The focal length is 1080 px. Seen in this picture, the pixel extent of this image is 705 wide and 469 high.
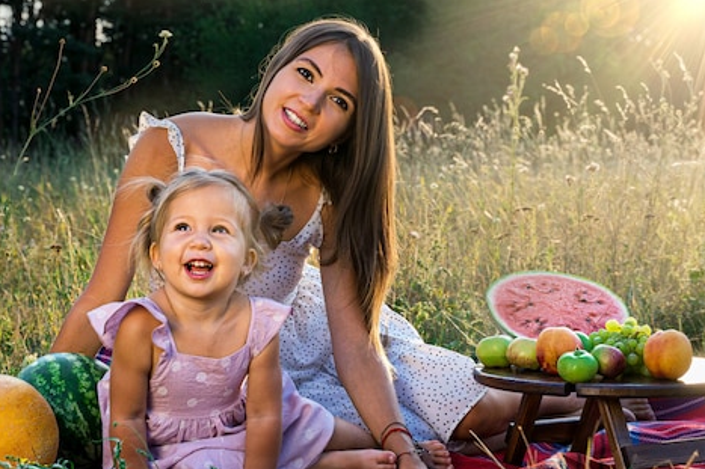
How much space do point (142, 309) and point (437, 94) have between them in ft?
77.9

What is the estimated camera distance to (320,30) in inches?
155

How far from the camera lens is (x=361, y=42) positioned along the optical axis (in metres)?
3.90

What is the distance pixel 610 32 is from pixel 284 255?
22.3 meters

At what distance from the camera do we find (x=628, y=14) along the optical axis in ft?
83.5

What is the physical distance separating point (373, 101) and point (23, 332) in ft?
8.60

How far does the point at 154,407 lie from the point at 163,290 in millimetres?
373

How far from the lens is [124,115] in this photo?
1057 inches

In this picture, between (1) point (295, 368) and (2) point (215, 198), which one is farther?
(1) point (295, 368)

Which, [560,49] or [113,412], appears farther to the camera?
[560,49]

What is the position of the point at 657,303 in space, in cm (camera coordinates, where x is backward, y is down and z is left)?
(-623, 40, -174)

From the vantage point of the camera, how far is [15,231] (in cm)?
677

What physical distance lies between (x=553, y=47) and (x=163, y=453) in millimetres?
24120

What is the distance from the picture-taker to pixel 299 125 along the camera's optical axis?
12.6 feet

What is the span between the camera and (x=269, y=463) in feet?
10.8

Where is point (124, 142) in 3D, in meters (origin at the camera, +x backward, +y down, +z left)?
(-13.29, -1.15, 2.84)

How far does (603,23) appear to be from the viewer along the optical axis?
990 inches

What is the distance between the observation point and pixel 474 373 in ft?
11.6

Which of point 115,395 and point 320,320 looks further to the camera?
point 320,320

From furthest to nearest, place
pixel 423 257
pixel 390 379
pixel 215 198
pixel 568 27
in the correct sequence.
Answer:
pixel 568 27, pixel 423 257, pixel 390 379, pixel 215 198

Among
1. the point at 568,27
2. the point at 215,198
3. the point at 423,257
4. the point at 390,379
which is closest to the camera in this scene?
the point at 215,198

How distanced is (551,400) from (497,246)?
240cm

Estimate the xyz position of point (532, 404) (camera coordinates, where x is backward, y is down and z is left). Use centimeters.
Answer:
(-398, 62, -66)
